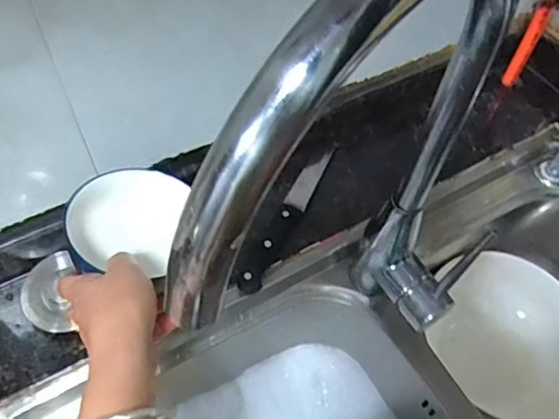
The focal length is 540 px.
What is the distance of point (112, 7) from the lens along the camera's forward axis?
420 mm

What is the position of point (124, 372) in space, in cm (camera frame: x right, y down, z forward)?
(-8.7, 9.1, 30.3)

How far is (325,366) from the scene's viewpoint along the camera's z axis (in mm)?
642

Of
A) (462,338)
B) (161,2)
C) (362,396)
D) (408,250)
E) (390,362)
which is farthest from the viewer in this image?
(462,338)

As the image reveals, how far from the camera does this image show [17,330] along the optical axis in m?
0.51

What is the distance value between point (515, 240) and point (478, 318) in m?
0.12

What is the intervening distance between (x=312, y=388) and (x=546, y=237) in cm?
35.7

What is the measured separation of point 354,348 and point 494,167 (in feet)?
0.91

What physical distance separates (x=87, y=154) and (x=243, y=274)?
0.18m

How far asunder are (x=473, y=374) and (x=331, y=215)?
280 millimetres

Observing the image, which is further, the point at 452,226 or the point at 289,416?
the point at 452,226

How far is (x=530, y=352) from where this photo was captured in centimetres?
65.4

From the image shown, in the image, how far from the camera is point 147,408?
298 mm

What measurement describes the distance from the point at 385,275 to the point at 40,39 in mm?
353

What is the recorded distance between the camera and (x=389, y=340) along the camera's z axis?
552 millimetres

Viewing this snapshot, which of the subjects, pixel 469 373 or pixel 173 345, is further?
pixel 469 373

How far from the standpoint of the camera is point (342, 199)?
614mm

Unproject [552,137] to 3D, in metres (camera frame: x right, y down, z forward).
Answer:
(0.344, -0.091, 0.687)

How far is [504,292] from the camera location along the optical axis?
671mm

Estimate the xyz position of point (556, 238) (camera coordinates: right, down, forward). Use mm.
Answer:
(352, 37, 692)

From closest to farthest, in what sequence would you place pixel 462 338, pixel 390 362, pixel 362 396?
pixel 390 362, pixel 362 396, pixel 462 338

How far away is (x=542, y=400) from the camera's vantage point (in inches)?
24.93

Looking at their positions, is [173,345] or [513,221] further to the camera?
[513,221]
